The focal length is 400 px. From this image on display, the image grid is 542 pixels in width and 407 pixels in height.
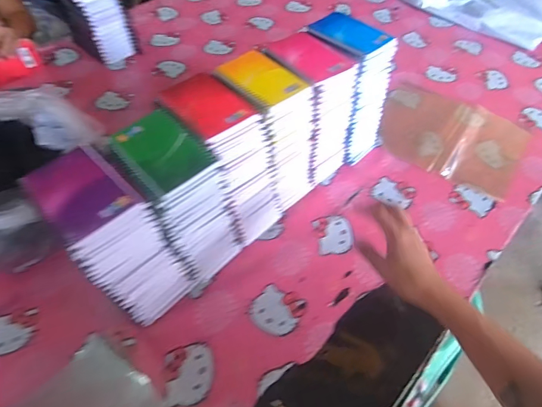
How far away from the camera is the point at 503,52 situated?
1.044m

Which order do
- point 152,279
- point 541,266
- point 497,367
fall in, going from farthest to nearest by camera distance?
1. point 541,266
2. point 152,279
3. point 497,367

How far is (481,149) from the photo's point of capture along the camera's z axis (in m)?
0.803

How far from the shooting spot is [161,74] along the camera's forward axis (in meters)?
1.050

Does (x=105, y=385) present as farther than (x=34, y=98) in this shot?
No

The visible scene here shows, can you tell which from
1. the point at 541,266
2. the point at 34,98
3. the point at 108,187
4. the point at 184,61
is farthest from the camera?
the point at 541,266

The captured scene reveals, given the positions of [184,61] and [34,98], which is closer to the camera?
[34,98]

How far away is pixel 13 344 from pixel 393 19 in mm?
1223

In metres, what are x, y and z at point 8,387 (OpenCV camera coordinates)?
(-0.363, 0.255, 0.611)

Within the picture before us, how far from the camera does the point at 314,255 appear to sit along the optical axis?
69.7 centimetres

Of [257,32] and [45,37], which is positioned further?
[45,37]

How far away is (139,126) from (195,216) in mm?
140

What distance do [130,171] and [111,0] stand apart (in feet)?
2.378

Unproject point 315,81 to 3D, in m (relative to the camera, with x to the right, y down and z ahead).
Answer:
(0.069, -0.184, 0.589)

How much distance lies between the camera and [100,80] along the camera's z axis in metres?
1.065

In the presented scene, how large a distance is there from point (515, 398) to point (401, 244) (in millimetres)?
193

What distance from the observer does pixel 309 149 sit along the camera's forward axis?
69.0cm

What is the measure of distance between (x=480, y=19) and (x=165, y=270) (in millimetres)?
1128

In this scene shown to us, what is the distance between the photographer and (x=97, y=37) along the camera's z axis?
3.367 ft

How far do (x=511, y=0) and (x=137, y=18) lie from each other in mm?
1174

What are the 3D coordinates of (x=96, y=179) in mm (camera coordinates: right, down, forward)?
(-196, -28, 478)

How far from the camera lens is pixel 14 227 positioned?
0.641m

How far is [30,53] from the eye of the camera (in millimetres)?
1060
